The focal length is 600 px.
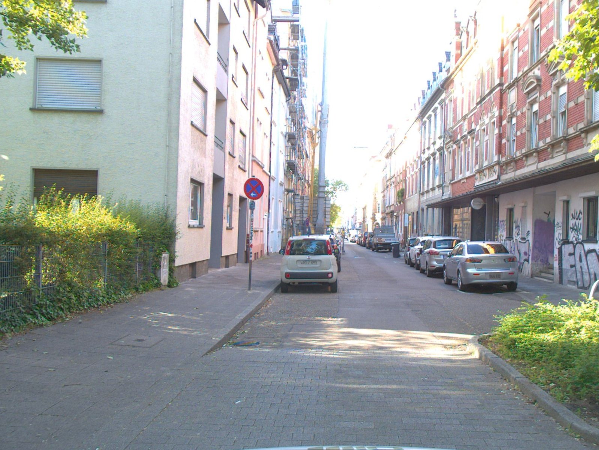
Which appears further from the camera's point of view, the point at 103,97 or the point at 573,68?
the point at 103,97

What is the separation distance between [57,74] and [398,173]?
62.7m

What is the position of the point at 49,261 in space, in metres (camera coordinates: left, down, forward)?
(3.70, 0.52, 9.13)

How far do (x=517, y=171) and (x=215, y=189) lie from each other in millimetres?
12946

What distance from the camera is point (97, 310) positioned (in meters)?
10.5

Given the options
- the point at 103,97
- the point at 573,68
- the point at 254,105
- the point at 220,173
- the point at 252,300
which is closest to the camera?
the point at 573,68

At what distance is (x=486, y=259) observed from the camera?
17934mm

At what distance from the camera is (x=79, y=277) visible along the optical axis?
10255 millimetres

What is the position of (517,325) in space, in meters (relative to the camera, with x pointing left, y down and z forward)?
(-3.10, 1.36, 8.49)

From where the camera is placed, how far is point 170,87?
15850 millimetres

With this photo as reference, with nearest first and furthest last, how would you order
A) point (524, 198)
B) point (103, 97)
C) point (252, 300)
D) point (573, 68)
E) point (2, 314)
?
point (2, 314), point (573, 68), point (252, 300), point (103, 97), point (524, 198)

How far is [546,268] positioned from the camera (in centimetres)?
2347

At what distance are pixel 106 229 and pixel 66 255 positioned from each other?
1.74m

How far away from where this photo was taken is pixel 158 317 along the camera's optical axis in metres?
10.3

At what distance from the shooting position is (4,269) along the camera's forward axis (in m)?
8.35

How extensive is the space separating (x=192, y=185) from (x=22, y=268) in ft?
39.4

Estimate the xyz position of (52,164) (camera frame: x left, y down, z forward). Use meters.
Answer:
(6.43, -1.50, 16.04)

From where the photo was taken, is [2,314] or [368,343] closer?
[2,314]

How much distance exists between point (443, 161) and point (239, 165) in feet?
72.7

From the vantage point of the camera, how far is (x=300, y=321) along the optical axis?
37.0ft

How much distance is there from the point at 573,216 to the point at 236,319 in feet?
45.2

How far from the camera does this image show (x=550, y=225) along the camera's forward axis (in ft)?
77.0

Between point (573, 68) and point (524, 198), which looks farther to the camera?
point (524, 198)
